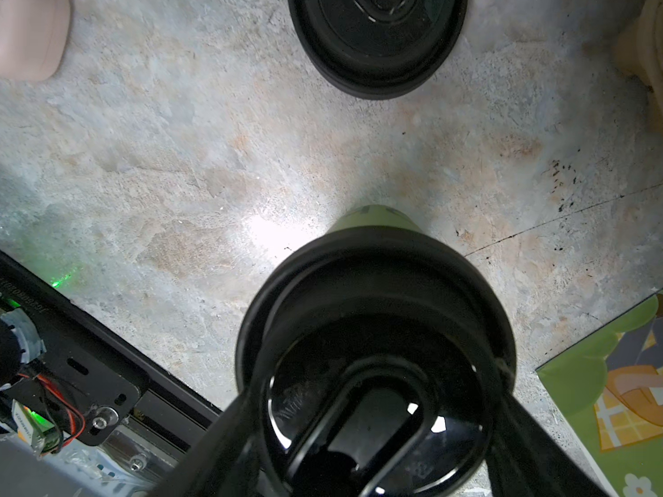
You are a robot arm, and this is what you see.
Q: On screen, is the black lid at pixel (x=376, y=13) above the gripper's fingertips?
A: Yes.
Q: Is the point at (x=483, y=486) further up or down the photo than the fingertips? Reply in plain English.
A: The point at (x=483, y=486) is further down in the photo.
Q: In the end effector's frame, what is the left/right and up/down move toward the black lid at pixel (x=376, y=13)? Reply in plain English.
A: The sideways and vertical offset from the gripper's axis to the black lid at pixel (x=376, y=13) is 0.004m to the right and 0.106m up.
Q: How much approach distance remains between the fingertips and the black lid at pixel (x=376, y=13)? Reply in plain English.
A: Measured along the approach axis, the fingertips are short of the black lid at pixel (x=376, y=13) by 0.105m.
